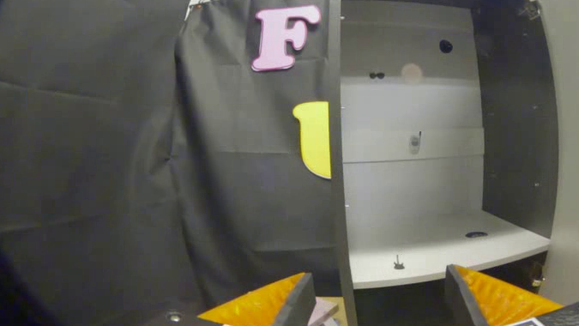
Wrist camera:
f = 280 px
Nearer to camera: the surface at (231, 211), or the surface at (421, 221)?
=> the surface at (421, 221)
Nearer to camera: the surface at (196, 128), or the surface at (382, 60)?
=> the surface at (382, 60)
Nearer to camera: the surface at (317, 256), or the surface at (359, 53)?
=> the surface at (359, 53)
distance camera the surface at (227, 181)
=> about 1.197 m
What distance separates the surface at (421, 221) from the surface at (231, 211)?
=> about 0.813 m
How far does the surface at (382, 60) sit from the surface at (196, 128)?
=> about 0.896 m
